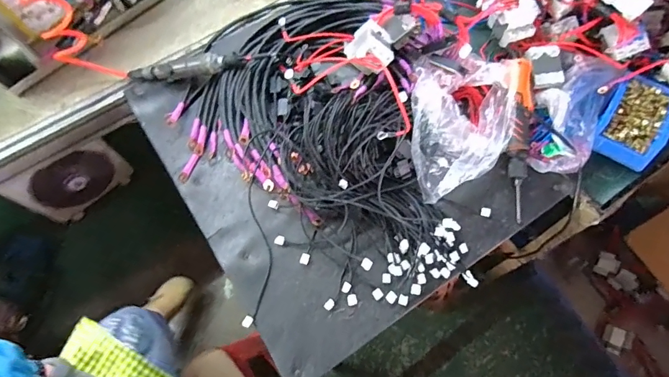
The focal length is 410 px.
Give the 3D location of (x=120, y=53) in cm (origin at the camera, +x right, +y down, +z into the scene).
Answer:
(-50.7, -31.9, 97.9)

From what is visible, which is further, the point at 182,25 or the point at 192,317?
the point at 192,317

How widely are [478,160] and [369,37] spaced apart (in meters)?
0.301

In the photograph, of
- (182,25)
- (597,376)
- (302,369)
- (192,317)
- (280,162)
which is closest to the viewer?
(302,369)

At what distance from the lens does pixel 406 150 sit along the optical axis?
74.0 cm

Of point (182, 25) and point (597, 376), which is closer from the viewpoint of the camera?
point (182, 25)

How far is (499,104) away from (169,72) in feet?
2.189

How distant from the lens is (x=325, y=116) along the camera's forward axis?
702 mm

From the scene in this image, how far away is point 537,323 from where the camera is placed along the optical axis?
4.418 feet

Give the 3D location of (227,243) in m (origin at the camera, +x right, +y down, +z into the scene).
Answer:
(-0.195, 0.101, 0.750)

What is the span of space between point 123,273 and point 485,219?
145.0 cm

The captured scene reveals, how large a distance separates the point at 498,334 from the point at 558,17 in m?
1.013

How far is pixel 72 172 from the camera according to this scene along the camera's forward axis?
1517mm

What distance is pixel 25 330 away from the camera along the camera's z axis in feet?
4.869

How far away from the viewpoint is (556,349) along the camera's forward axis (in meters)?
1.312

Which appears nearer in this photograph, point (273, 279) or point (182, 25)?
point (273, 279)

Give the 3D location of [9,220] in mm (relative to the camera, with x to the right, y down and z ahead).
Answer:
(-1342, 132, 1727)

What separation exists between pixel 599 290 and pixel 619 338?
0.172m

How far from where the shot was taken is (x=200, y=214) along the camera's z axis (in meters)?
0.774

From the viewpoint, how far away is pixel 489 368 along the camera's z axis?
132.4 centimetres

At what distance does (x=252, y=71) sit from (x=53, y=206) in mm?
1216

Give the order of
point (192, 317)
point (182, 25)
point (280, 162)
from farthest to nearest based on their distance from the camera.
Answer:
point (192, 317), point (182, 25), point (280, 162)

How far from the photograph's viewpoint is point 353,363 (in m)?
1.336
